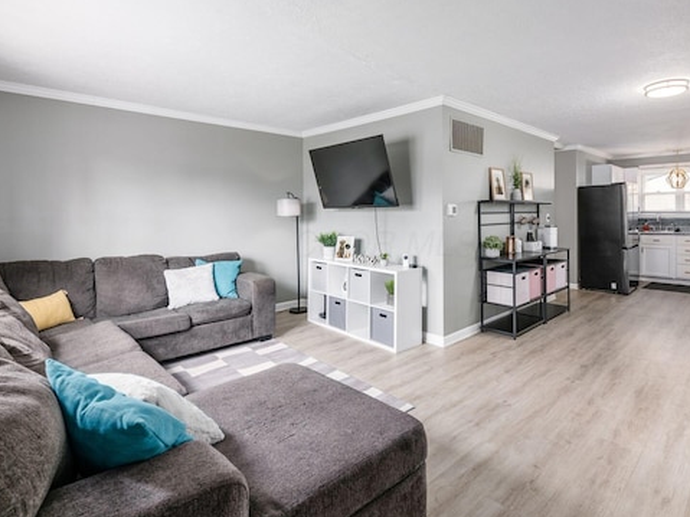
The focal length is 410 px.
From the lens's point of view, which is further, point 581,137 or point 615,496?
point 581,137

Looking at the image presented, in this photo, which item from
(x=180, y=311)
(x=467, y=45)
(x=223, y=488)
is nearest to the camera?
(x=223, y=488)

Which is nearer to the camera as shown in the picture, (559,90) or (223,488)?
(223,488)

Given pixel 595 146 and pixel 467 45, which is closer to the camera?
pixel 467 45

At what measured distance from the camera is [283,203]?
503cm

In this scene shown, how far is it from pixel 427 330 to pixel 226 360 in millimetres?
1890

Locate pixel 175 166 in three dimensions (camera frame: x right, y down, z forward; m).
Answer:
(-1.81, -1.01, 4.55)

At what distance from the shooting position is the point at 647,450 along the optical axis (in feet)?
6.92

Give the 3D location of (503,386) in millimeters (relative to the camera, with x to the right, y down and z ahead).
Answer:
(1189, 950, 2953)

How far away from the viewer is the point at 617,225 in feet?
19.1

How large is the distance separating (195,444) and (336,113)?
3.79 m

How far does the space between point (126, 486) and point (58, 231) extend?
3673 millimetres

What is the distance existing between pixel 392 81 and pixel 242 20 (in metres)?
1.38

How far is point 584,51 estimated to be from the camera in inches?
101

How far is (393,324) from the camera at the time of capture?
12.3 feet

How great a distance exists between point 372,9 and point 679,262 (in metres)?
7.19

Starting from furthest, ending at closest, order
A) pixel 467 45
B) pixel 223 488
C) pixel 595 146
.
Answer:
pixel 595 146 → pixel 467 45 → pixel 223 488

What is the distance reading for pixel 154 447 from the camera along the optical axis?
119 centimetres

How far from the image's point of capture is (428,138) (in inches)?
153

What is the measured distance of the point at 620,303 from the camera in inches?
209

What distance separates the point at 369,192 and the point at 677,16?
273 cm

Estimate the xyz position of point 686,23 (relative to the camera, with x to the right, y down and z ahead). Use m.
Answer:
(2.02, -1.39, 2.16)

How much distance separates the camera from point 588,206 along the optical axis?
20.2 ft
